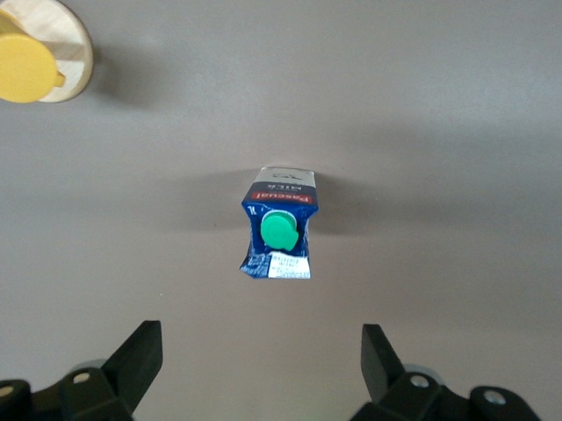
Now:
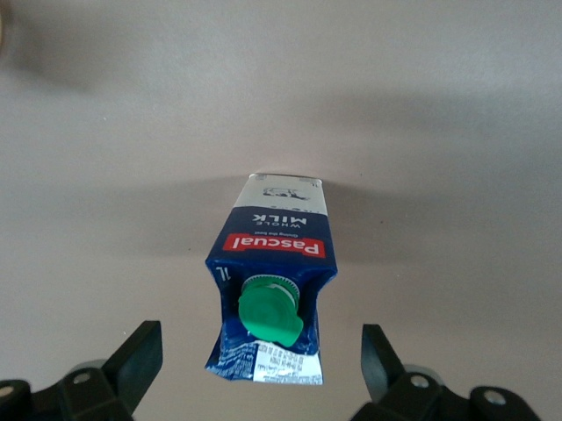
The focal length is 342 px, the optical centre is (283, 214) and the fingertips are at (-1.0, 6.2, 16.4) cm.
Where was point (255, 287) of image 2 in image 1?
[270, 216]
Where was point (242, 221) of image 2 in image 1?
[261, 187]
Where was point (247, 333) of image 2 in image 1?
[264, 247]
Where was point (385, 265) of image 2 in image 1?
[360, 236]
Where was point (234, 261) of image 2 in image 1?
[258, 203]
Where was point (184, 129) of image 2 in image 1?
[215, 135]
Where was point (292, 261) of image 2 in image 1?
[292, 203]
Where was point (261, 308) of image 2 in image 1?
[274, 228]
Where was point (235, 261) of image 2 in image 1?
[259, 203]
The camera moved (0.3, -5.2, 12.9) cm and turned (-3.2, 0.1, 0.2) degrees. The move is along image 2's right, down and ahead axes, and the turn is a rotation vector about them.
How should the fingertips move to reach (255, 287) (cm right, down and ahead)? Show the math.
Same point in image 1: (270, 216)
Lens distortion: small
With the camera's turn undone = (270, 216) rotated by (3.2, -0.1, -0.2) degrees = (269, 197)
Disparity in y = 197 - 287 = -90 px
Pixels from centre = 197 - 214 = -17 px
Depth = (focal length × move down - pixels from centre × move ahead) / disparity = (342 × (-5.2) - (-17) × 12.9) / (-90) = (-1778.4 - (-219.3)) / (-90) = -1559.1 / (-90) = 17.3 cm
Right of the camera = (x - centre x) × depth / focal length = (255 - 283) × 17.3 / 342 = -1.4 cm
Down from the camera = (y - centre y) × depth / focal length = (287 - 214) × 17.3 / 342 = 3.7 cm
From the fingertips = (right, down, depth) - fingertips = (-1.4, 3.7, 17.3) - (-1.0, 6.2, 16.4) = (-0.4, -2.5, 0.9) cm
Between the fingers? no
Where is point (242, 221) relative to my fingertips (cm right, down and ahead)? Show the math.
Same point in image 1: (261, 187)
Lens distortion: small
With the camera's turn undone = (261, 187) rotated by (3.2, -0.1, -0.2) degrees = (260, 168)
Disparity in y = 168 - 221 = -53 px
Pixels from centre = 168 - 214 = -46 px
Depth = (focal length × move down - pixels from centre × move ahead) / disparity = (342 × (-5.2) - (-46) × 12.9) / (-53) = (-1778.4 - (-593.4)) / (-53) = -1185 / (-53) = 22.4 cm
Right of the camera = (x - centre x) × depth / focal length = (242 - 283) × 22.4 / 342 = -2.7 cm
Down from the camera = (y - centre y) × depth / focal length = (221 - 214) × 22.4 / 342 = 0.5 cm
From the fingertips = (right, down, depth) - fingertips = (-2.7, 0.5, 22.4) - (-1.0, 6.2, 16.4) = (-1.7, -5.7, 6.0) cm
Between the fingers? no
